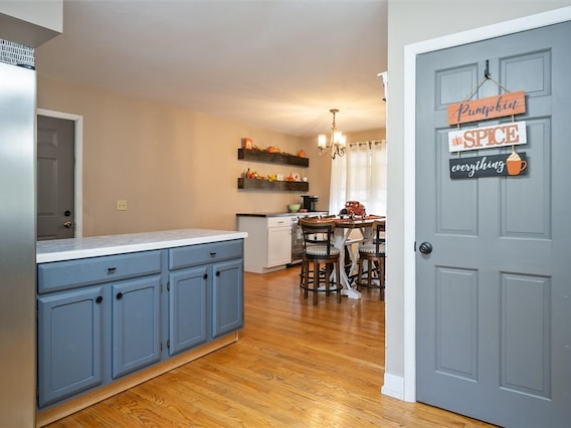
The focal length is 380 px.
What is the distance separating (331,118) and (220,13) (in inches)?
136

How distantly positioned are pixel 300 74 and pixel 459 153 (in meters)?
2.33

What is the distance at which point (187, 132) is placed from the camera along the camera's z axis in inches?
217

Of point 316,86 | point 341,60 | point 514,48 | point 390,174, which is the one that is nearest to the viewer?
point 514,48

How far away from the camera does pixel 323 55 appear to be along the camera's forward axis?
11.2ft

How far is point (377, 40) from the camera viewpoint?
3067 mm

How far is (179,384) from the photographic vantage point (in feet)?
8.00

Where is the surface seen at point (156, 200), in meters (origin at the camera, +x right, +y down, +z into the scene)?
(-1.74, -0.18, 5.15)

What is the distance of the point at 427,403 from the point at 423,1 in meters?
2.31

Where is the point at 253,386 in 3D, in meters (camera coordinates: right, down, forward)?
(-0.20, 1.09, 2.40)

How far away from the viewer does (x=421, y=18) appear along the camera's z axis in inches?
84.2

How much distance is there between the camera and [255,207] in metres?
6.75

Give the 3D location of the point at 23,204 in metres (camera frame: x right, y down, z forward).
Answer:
(-1.22, -0.04, 1.81)

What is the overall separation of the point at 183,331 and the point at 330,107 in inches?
146

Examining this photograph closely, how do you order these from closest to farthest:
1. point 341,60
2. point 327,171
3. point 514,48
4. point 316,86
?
point 514,48 < point 341,60 < point 316,86 < point 327,171

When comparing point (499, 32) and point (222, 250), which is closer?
point (499, 32)

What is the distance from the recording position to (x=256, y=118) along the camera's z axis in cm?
593

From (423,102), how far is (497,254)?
0.92 metres

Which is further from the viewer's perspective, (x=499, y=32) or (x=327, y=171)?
(x=327, y=171)

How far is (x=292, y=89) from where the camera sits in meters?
4.44

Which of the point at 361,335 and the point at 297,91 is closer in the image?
the point at 361,335

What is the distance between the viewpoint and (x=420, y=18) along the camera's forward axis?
7.02ft

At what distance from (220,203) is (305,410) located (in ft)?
14.1
